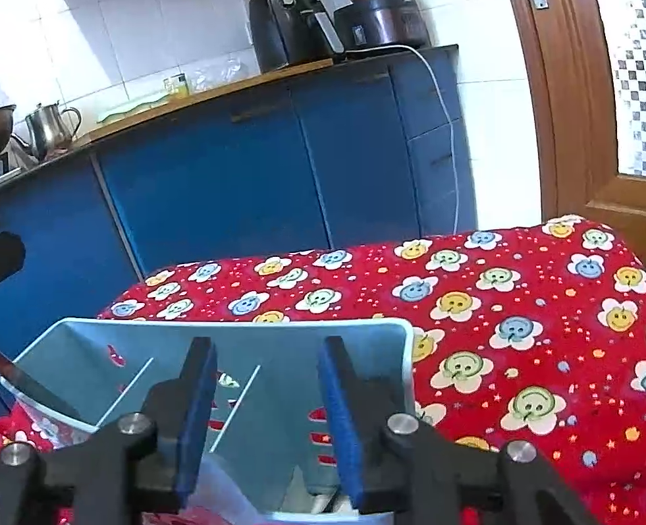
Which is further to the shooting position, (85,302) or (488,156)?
(488,156)

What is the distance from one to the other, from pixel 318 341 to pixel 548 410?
0.491ft

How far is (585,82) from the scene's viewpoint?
0.99 meters

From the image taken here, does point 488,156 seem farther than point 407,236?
Yes

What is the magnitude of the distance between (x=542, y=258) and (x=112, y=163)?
2.237 ft

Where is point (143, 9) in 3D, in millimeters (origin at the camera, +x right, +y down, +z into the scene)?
(-551, -820, 1021)

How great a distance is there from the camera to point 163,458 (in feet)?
0.22

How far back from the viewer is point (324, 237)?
103.3 centimetres

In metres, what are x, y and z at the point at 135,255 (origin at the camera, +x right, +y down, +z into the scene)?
(-0.354, -0.011, 0.712)

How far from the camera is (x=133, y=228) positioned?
69.7cm

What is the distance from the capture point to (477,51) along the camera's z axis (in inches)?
47.91

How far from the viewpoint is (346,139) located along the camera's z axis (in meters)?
1.02

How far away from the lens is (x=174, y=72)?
1.14 meters

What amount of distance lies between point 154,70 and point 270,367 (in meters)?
1.25

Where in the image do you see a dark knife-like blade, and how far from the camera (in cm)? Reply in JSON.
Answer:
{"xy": [13, 369], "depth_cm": 14.1}

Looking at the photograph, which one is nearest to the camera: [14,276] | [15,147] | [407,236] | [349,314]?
[349,314]

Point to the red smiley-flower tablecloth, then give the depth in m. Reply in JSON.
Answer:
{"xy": [559, 315], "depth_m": 0.264}

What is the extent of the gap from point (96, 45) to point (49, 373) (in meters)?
1.19

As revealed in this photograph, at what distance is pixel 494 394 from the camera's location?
8.67 inches
